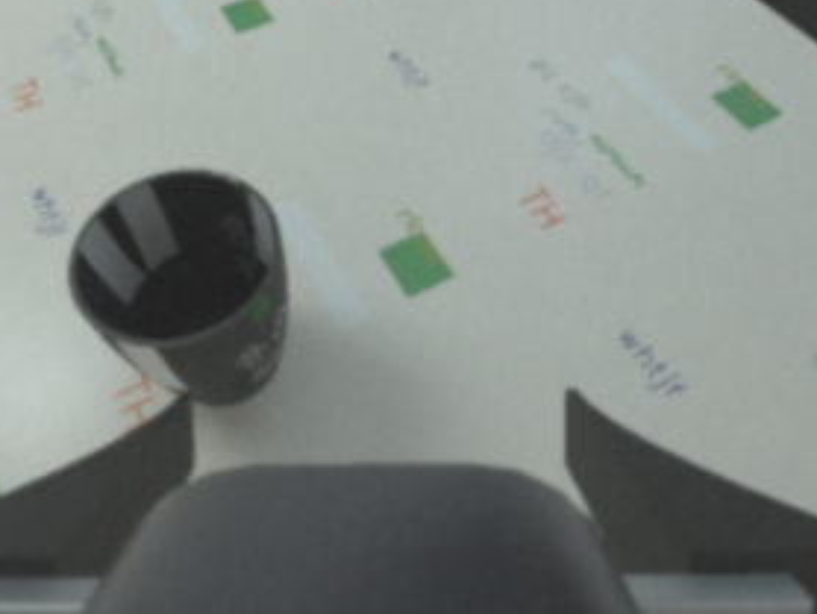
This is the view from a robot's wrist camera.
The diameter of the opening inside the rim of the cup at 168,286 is 5.4 cm.
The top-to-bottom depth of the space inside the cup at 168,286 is 6.6 cm.
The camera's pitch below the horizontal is 62 degrees.
